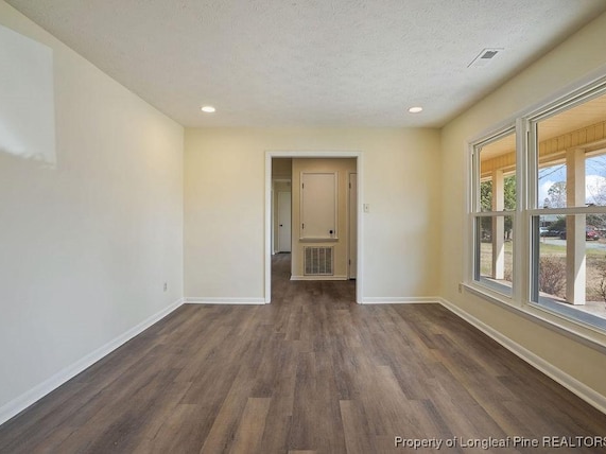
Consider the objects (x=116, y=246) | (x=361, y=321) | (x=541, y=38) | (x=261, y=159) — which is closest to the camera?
(x=541, y=38)

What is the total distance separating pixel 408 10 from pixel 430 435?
2.45m

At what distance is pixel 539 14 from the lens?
1.74 meters

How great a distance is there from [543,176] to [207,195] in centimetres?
376

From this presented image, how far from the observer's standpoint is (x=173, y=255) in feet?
12.8

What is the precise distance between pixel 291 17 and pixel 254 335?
271cm

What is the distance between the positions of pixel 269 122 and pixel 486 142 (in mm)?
2571

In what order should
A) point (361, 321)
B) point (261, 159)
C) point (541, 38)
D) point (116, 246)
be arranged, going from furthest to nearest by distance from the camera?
point (261, 159)
point (361, 321)
point (116, 246)
point (541, 38)

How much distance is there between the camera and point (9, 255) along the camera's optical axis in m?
1.81

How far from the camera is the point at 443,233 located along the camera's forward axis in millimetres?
3991

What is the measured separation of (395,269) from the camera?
4.10m

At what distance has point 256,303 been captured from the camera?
412 cm

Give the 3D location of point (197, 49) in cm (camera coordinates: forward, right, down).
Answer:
(222, -77, -132)

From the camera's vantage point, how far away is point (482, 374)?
2.15 m

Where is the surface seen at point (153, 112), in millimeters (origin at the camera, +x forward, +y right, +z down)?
(3394, -1676, -1283)

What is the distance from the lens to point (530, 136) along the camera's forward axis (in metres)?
2.43

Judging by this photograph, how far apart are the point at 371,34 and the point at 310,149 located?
6.83 feet

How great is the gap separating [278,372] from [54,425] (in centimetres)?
133

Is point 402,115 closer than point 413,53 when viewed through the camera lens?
No

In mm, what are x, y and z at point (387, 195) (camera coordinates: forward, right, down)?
(4062, 1194, -437)

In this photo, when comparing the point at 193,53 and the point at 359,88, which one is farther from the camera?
the point at 359,88

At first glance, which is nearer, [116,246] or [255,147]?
[116,246]

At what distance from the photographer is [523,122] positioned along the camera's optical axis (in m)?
2.45
